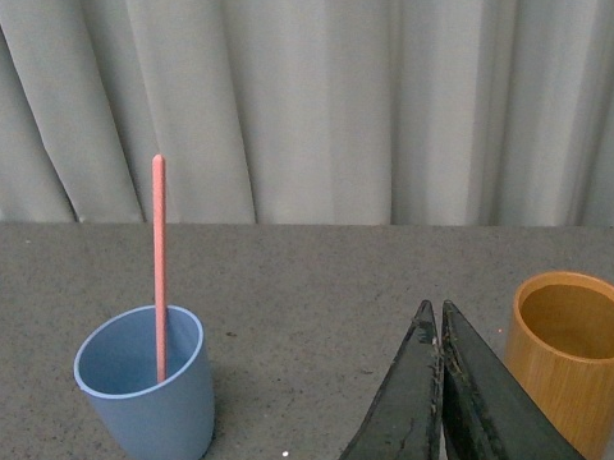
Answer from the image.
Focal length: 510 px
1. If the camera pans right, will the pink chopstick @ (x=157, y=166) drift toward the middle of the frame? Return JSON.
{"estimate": "no"}
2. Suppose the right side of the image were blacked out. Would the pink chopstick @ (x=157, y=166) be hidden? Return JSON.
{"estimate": "no"}
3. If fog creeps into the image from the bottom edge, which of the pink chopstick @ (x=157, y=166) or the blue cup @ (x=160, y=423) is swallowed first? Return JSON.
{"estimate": "the blue cup"}
